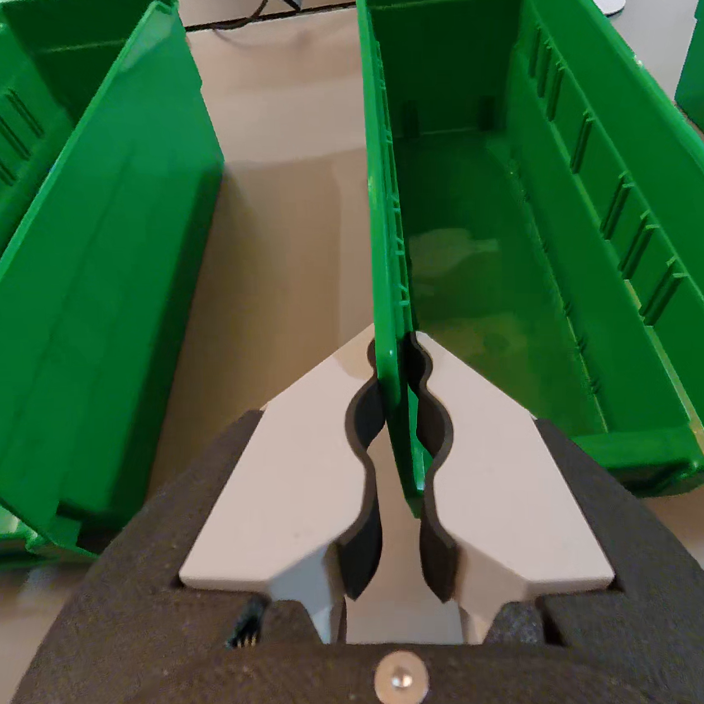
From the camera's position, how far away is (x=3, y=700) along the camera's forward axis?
17.1 cm

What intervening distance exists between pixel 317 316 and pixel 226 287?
0.204 feet

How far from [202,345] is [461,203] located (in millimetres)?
175

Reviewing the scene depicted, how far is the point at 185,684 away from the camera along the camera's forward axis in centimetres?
5.1

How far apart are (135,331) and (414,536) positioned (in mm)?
147

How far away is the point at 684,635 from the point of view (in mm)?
51

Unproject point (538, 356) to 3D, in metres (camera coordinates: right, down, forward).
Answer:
(0.092, 0.002, 0.208)

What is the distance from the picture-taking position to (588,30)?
0.190 metres

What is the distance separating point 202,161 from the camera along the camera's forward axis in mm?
306

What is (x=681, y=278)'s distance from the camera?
0.439 ft

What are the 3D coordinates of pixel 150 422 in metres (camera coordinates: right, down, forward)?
(-0.088, 0.032, 0.216)

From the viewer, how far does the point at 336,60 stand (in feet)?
1.394

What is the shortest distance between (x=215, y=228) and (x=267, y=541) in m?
0.274

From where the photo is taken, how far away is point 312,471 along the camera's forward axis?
8.3 cm

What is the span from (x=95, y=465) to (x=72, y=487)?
0.044 ft

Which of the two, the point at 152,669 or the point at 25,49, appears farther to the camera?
the point at 25,49

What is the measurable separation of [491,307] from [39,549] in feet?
0.675

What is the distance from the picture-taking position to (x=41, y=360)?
0.506ft

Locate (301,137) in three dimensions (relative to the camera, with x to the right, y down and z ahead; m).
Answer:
(-0.033, -0.162, 0.358)

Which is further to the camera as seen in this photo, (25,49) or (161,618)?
(25,49)
